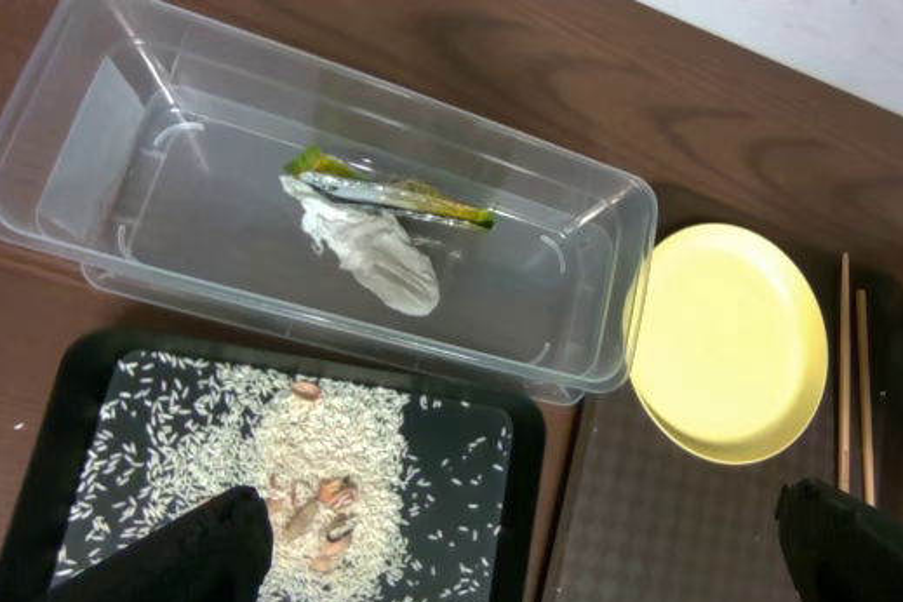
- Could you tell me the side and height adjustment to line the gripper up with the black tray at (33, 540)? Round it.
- 26 cm to the left and 17 cm down should do it.
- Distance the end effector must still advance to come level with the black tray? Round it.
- Roughly 14 cm.
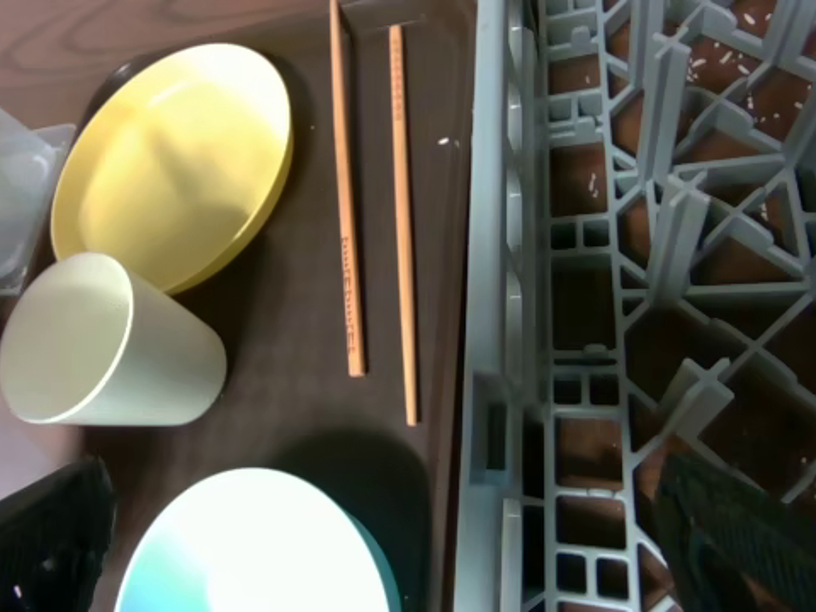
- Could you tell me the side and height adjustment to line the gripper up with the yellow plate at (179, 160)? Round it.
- 13 cm to the left and 0 cm up should do it.
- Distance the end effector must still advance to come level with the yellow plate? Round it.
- Roughly 30 cm.
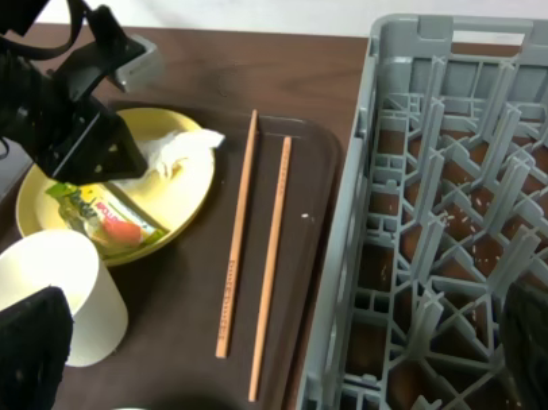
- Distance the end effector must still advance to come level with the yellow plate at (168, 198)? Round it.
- Roughly 28 cm.
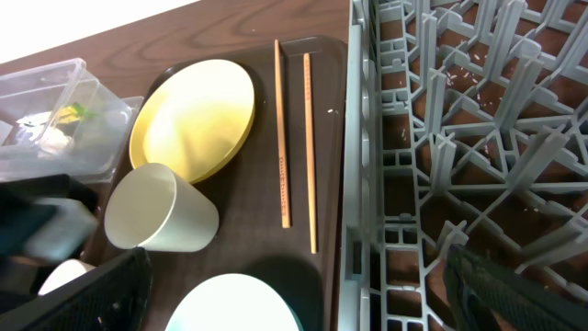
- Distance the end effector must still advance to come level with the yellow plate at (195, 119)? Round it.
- Roughly 31 cm.
